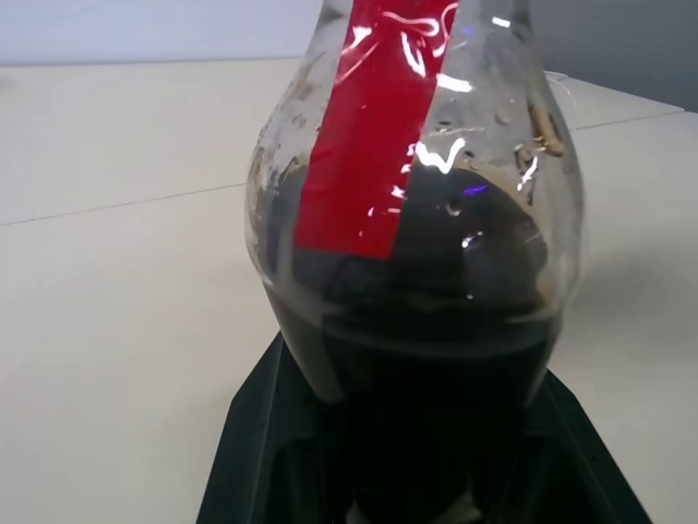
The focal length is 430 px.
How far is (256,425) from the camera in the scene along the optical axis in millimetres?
61

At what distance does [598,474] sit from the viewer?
60 millimetres

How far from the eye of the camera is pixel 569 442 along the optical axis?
2.52 inches

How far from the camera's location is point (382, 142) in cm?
7.5

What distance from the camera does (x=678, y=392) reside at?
0.17 metres

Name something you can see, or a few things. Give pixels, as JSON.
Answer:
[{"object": "drink", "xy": [421, 361]}]

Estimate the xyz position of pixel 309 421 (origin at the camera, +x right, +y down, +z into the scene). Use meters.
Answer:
(-0.006, 0.022, 0.062)

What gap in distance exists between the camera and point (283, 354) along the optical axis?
0.07 metres

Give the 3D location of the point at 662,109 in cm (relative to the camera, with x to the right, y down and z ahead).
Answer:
(38.8, -19.5, 53.7)

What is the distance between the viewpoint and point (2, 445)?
132 mm

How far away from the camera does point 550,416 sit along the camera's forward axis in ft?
0.22
